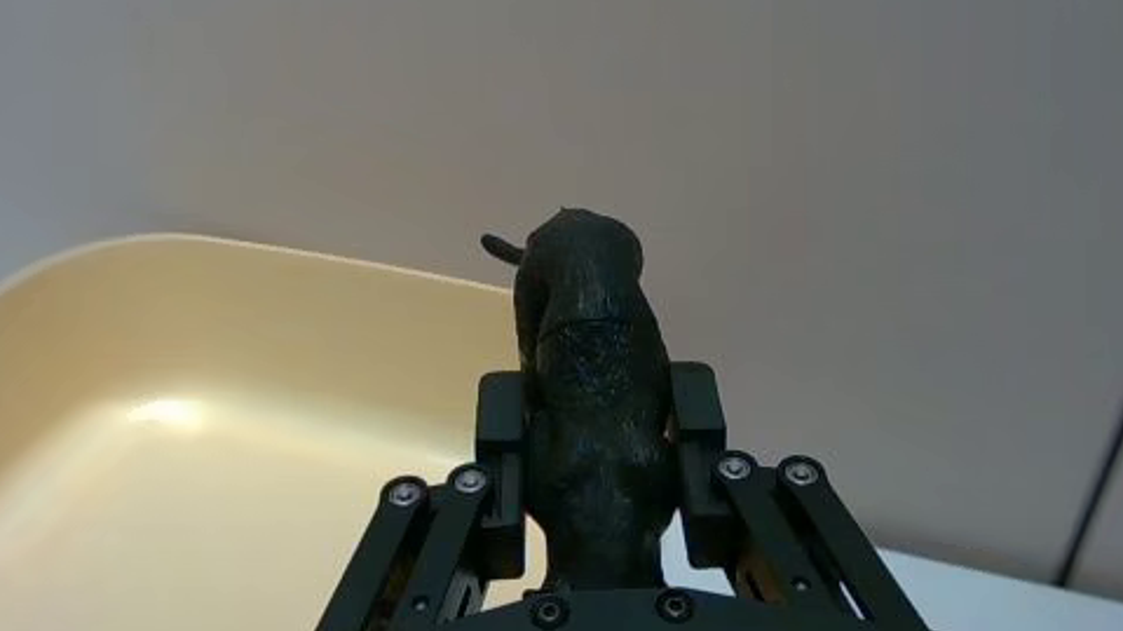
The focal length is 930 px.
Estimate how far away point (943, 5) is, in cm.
27.9
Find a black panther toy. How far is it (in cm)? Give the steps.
Pixel: (582, 308)
Edges: (531, 410), (668, 388)
Span in pixels = sqrt((668 - 531)^2 + (410 - 388)^2) = 139 px
Physical span ≈ 2.5 cm
Distance from the camera = focal length * physical span / span in pixels = 930 * 2.5 / 139 = 16.7 cm
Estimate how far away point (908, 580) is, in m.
0.33
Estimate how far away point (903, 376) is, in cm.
33.6
